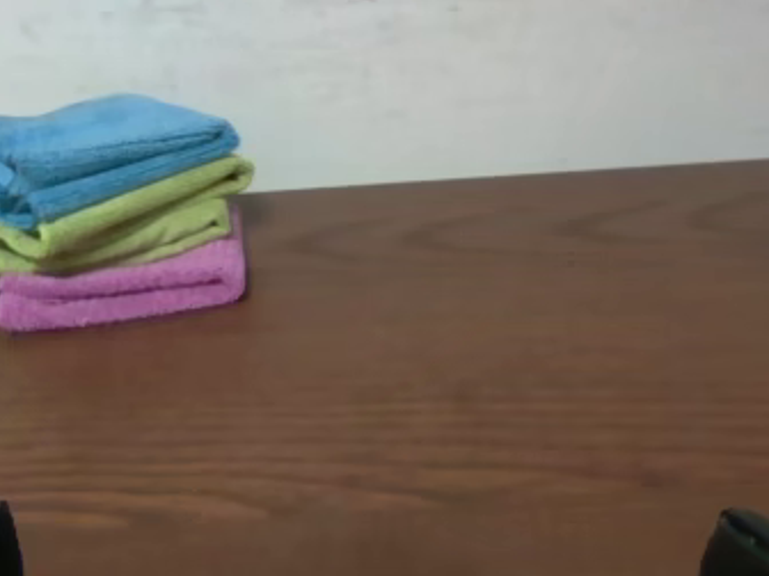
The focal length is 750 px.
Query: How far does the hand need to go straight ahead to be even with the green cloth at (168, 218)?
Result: Still 380mm.
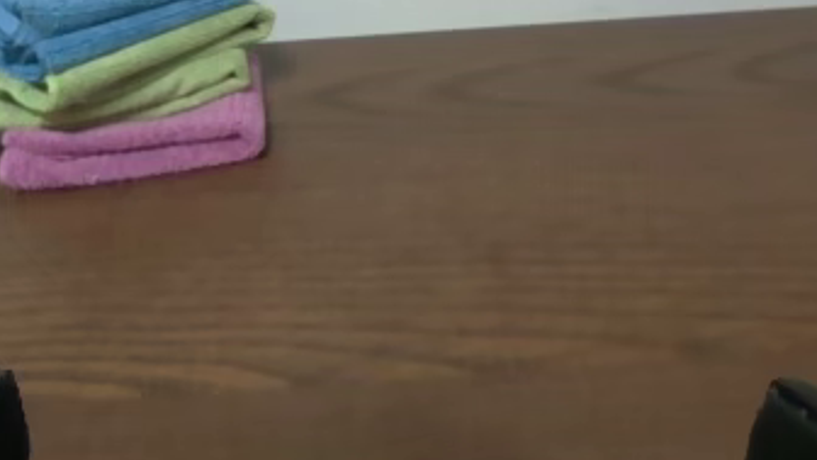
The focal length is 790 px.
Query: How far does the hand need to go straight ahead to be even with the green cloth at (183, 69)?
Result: Still 380mm.
